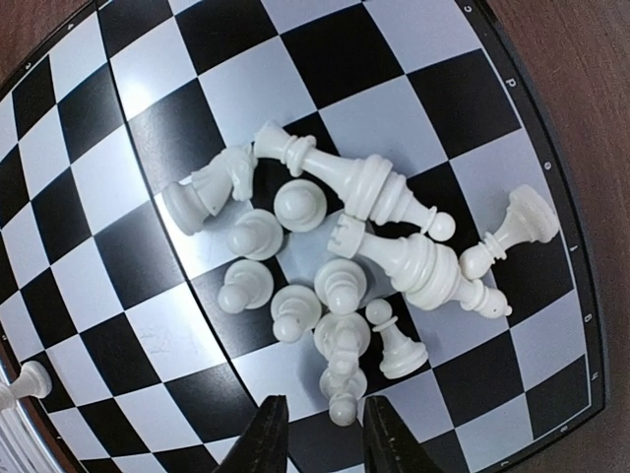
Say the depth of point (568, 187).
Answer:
97 mm
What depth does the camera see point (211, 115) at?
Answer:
103 mm
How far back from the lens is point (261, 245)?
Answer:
99 mm
